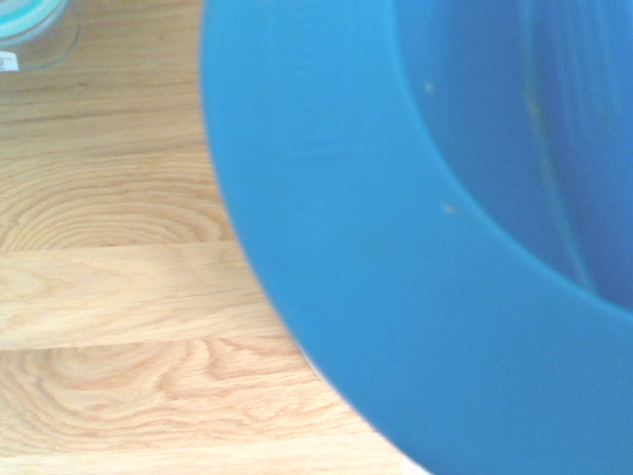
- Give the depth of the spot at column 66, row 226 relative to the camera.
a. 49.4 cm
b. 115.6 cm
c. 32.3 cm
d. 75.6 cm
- c. 32.3 cm
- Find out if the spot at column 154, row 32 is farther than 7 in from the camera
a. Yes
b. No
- a. Yes
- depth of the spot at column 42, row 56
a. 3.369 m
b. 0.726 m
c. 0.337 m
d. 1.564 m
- c. 0.337 m
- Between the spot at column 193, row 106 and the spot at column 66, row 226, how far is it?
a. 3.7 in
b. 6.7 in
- a. 3.7 in
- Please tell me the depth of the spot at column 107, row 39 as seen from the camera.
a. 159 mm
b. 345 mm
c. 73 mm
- b. 345 mm
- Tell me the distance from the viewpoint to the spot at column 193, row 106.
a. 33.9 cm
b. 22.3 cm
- a. 33.9 cm
